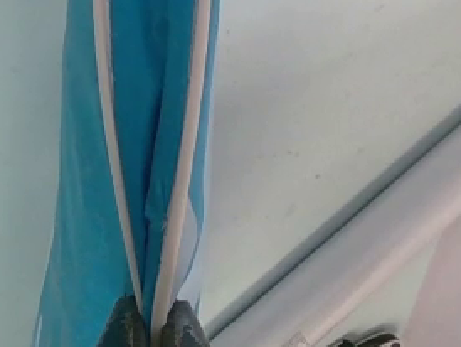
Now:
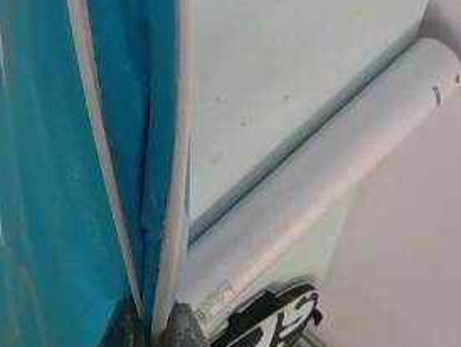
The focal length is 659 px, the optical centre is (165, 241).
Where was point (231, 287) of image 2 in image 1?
[304, 338]
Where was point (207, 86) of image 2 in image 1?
[279, 141]
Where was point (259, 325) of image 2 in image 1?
out of view
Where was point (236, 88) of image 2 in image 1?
[309, 141]
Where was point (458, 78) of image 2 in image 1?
out of view
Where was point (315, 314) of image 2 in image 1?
out of view
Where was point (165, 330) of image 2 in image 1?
on the gripper
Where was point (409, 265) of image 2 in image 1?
out of view
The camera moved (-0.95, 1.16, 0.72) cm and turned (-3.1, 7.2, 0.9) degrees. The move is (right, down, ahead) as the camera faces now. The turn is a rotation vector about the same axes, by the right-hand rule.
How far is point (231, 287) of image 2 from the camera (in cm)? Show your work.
Same point in image 1: (304, 338)
Lens distortion: small
Without the rotation = (304, 338) rotated by (3.1, -7.2, -0.9) degrees = (220, 299)
Disparity in y = 299 - 287 = 12 px
Pixels from centre = 299 - 241 = 58 px
Depth = (focal length * move down - pixels from centre * move ahead) / disparity = (659 * 1.16 - 58 * 0.72) / 12 = (764.44 - 41.76) / 12 = 722.68 / 12 = 60.2 cm
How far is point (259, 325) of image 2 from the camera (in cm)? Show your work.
Same point in image 1: out of view, so can't triangulate
Depth ≈ 86.0 cm
